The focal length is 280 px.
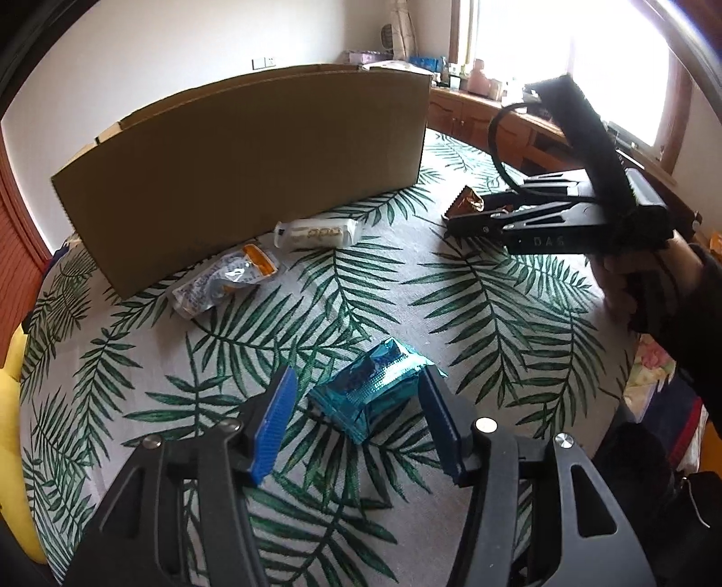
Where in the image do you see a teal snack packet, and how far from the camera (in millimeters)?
[375, 389], 124 millimeters

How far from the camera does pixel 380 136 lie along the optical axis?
20.5cm

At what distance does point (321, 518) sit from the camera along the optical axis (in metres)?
0.09

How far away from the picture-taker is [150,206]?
0.453ft

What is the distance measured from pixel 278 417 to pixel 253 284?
0.10 m

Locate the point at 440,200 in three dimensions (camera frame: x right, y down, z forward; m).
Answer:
(0.081, -0.100, 0.258)

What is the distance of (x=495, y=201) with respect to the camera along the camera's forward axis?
21.4cm

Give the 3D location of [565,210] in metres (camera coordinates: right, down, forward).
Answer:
(0.136, -0.059, 0.138)

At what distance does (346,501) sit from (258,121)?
218 millimetres

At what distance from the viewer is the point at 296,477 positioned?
10.6 cm

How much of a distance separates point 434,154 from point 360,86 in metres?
0.22

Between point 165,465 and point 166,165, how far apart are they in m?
0.16

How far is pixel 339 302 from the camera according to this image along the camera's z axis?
0.17 meters

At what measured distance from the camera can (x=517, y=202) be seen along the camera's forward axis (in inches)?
7.91

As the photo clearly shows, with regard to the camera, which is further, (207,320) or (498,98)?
(498,98)

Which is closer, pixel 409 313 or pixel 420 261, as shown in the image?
pixel 409 313

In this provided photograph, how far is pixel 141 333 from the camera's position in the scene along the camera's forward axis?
150mm

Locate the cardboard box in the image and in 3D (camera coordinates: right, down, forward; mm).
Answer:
[253, 167], at (-73, -92, 167)

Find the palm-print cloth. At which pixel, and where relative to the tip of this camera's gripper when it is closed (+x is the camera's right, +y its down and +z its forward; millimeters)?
(474, 312), offset (75, -27, 40)

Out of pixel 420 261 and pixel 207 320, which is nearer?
pixel 207 320
